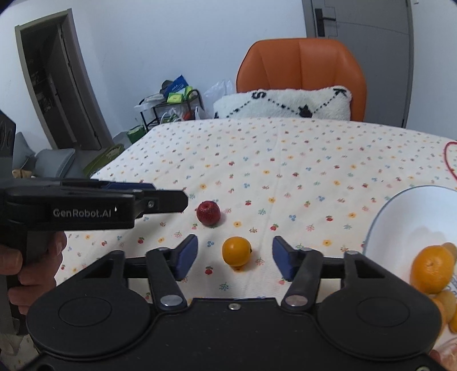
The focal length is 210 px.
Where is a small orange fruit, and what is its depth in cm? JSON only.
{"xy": [237, 249], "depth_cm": 16.8}
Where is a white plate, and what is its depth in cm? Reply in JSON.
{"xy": [411, 215], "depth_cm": 14.5}
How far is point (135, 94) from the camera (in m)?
2.103
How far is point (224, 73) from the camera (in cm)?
168.7
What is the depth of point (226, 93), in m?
1.560
